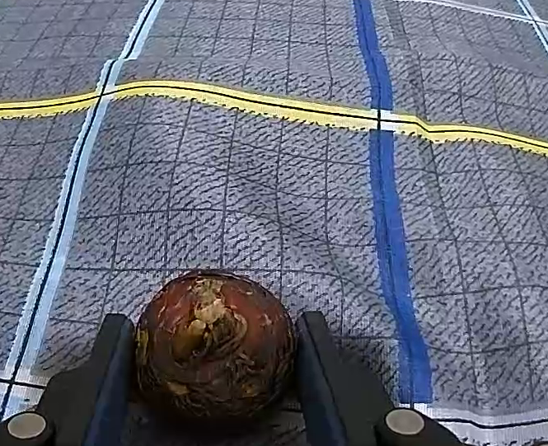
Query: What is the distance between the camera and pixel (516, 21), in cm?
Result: 23.7 cm.
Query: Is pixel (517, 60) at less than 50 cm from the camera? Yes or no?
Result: Yes.
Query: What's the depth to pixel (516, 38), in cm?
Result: 22.6 cm.
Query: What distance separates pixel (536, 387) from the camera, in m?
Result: 0.122 m.
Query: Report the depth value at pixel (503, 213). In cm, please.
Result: 15.7 cm.
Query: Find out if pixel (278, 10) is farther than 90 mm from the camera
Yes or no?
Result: Yes.
